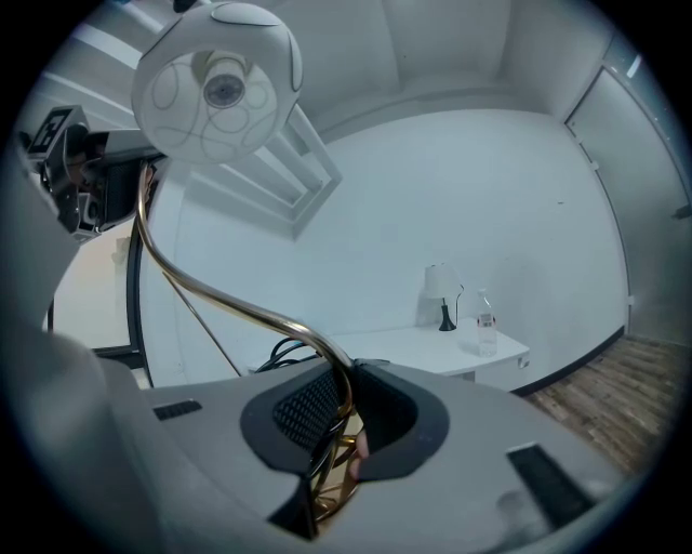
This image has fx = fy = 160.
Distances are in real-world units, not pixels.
the spot at pixel x=376, y=232–the spot at pixel x=433, y=254 distance - 0.419m
depth at the spot at pixel x=295, y=265 - 1.324m
the spot at pixel x=444, y=203 depth from viewpoint - 0.987m
sensor-to-spot at pixel x=482, y=342 distance - 0.420m
the spot at pixel x=433, y=254 distance to camera - 1.007m
camera-to-spot at pixel x=245, y=168 distance - 0.900m
estimated depth of the spot at pixel x=376, y=232 - 1.136m
sensor-to-spot at pixel x=384, y=274 distance - 1.109m
